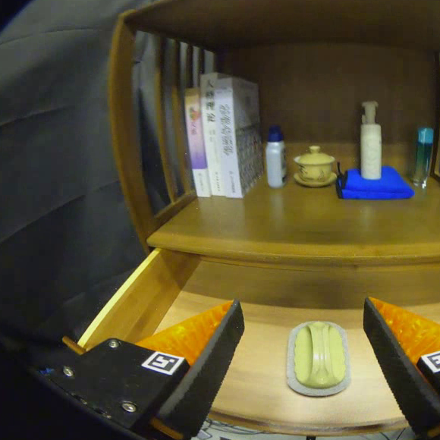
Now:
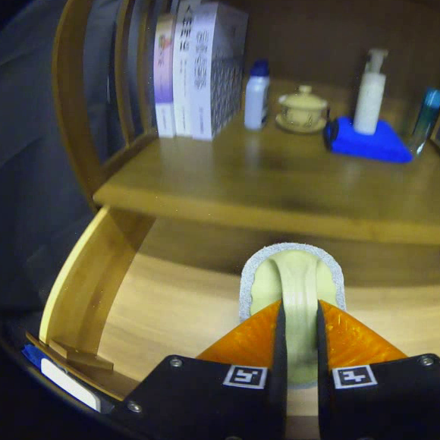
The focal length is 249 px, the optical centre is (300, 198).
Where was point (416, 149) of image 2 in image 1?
[420, 184]
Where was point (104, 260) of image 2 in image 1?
[153, 291]
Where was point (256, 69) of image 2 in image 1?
[271, 134]
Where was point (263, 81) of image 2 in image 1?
[279, 145]
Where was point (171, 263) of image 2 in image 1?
[214, 299]
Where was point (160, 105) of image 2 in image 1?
[197, 170]
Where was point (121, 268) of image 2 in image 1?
[167, 301]
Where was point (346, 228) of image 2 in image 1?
[358, 252]
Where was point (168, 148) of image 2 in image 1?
[206, 205]
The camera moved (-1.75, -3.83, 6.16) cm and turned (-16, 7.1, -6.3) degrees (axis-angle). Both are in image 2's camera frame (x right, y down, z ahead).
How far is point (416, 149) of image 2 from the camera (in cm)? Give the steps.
Match in image 1: (420, 184)
Lens distortion: too large to triangulate
Depth ≈ 45.0 cm
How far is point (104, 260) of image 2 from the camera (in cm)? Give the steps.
Match in image 1: (153, 291)
Lens distortion: too large to triangulate
Depth ≈ 22.0 cm
